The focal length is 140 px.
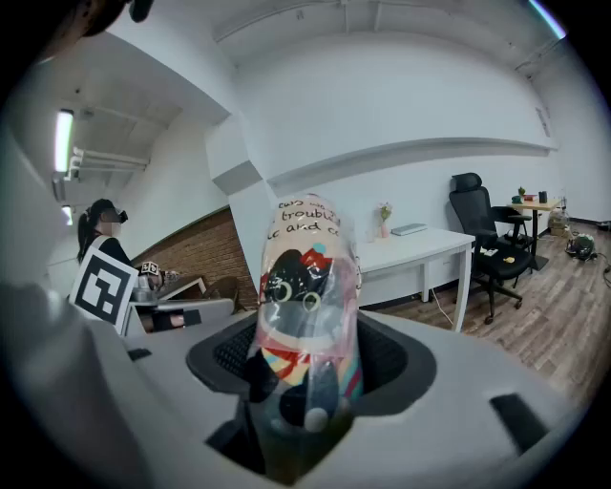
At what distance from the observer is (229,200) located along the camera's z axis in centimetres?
127.1

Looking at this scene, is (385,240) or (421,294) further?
(421,294)

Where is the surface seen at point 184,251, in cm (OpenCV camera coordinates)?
(-182.9, 14.8, 179.9)

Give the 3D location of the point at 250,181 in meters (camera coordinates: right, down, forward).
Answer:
(-0.488, -0.532, 1.175)

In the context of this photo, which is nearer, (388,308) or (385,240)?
(385,240)

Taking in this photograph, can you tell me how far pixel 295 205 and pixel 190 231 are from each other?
2271 millimetres

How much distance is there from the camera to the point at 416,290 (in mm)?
1202

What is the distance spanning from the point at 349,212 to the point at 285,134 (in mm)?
902

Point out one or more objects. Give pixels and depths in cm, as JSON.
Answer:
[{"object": "umbrella", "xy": [308, 287], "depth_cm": 8.0}]

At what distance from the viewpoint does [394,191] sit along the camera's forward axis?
1.129 metres

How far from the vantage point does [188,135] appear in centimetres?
126.6

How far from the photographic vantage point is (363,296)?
1.325 metres

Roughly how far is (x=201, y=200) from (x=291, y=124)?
124.0 cm

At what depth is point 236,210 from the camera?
4.170ft

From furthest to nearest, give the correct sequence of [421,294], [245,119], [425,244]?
[421,294] > [245,119] > [425,244]

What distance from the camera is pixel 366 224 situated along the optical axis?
4.043ft

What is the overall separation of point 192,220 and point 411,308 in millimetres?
2612

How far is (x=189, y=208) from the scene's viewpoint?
4.780ft
